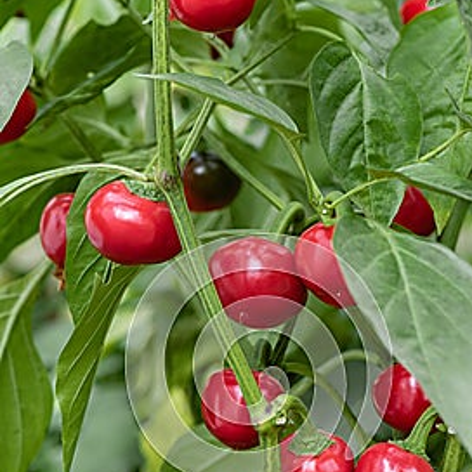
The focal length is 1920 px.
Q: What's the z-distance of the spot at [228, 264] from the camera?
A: 518 mm.
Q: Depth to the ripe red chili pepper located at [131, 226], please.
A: 492 mm.
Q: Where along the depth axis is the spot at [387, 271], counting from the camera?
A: 438 mm.
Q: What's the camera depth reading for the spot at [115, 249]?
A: 500 mm.
